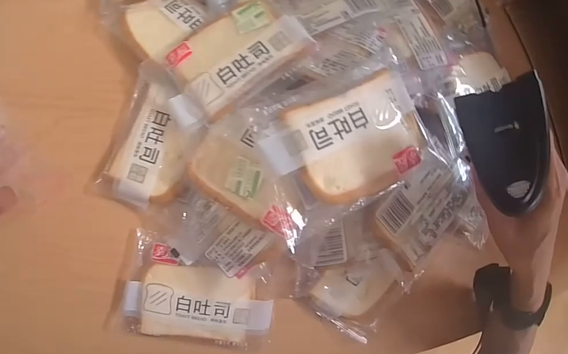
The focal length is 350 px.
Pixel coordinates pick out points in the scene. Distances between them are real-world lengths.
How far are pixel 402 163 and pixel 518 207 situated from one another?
0.335 feet

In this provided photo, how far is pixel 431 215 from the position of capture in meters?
0.32

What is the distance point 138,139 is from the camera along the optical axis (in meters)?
0.30

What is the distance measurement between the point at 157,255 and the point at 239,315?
9.5cm

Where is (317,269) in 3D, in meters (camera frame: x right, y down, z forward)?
(0.034, 0.088, 0.326)

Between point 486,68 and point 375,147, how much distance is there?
0.659 ft

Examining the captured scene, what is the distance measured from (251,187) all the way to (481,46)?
309 millimetres

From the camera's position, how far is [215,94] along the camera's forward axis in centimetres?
28.6

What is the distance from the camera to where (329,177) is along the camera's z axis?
0.840 feet

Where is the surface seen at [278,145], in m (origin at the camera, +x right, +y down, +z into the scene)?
(-0.004, -0.023, 0.257)

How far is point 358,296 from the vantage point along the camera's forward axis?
1.111 ft

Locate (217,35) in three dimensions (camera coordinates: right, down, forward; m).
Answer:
(-0.058, -0.128, 0.294)

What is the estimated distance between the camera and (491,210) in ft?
0.81

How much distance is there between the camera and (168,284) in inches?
11.80

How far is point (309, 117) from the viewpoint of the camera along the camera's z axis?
260 millimetres

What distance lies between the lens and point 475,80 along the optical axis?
33.1 cm
